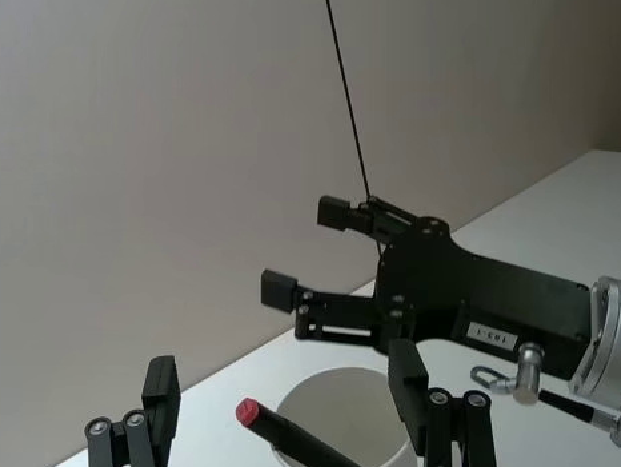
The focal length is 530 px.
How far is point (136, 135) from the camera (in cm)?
45.4
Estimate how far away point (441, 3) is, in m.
0.61
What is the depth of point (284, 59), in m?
0.52
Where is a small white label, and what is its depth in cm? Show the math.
Position in the image: (493, 334)
Edges: (468, 328), (514, 343)
Span in the image = √((514 − 468)² + (343 − 328)²) = 48 px
Actual span ≈ 1.8 cm
Depth = focal length × actual span / span in the image = 530 × 1.8 / 48 = 19.9 cm
